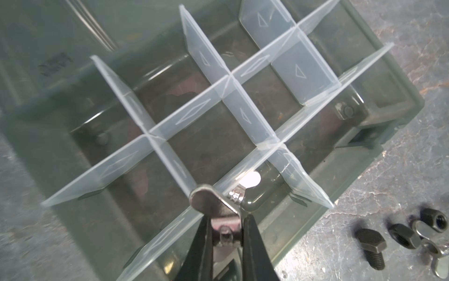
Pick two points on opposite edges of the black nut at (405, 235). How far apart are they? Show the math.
Real size: about 2.1 cm
Endpoints: (399, 243), (411, 229)
Size in the image = sqrt((411 - 399)^2 + (243 - 229)^2) = 18 px
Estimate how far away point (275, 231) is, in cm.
14.1
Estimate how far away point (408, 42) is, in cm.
22.6
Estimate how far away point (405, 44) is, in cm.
22.4
